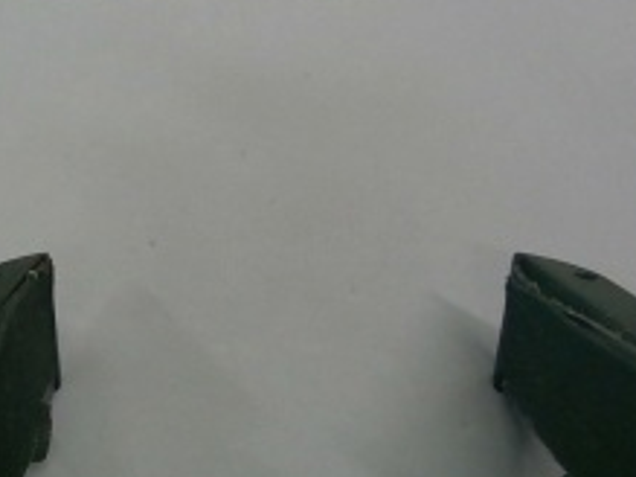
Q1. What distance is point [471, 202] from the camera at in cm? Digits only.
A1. 12.9

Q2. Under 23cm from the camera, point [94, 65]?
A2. Yes

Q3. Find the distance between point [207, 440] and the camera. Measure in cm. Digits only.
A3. 10.2

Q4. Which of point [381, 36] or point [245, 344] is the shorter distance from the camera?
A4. point [245, 344]

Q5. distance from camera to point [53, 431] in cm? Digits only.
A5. 9.9

